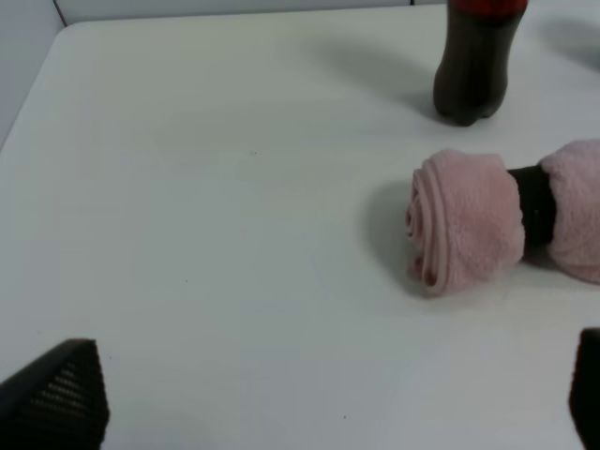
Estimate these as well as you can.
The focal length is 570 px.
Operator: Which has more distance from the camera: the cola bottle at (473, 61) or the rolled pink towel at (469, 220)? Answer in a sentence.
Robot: The more distant is the cola bottle.
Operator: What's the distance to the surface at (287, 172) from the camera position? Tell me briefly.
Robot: Roughly 48.5 centimetres from the viewpoint.
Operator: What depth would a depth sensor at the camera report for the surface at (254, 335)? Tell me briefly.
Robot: Maybe 39.6 centimetres.
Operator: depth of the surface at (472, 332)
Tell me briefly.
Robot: Close to 38.9 centimetres.
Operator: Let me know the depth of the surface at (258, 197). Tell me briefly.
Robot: Around 47.0 centimetres.
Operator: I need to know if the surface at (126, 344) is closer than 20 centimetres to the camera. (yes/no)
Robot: No
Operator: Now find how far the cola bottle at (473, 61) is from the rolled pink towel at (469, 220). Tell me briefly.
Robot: Around 15.6 centimetres.
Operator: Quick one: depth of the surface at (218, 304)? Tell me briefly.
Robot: Depth: 41.2 centimetres.
